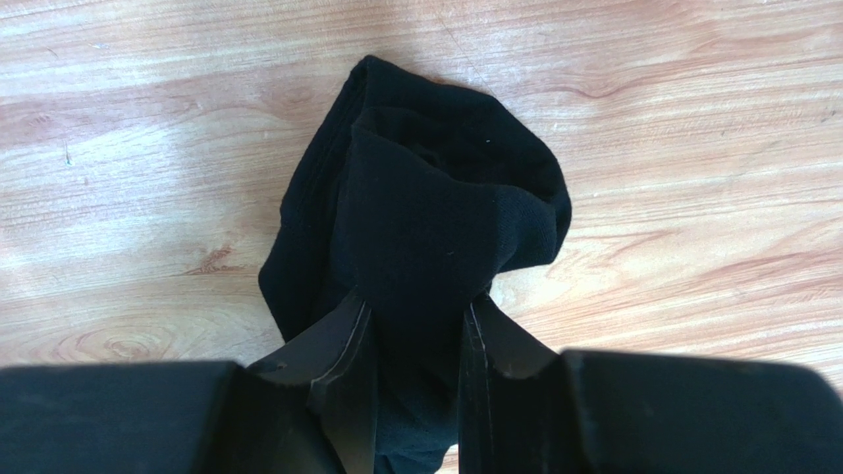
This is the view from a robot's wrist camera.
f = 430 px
Query: What distance separates the dark cloth seen at [425, 205] from the camera? In cm, please. Number only.
Result: 12.4
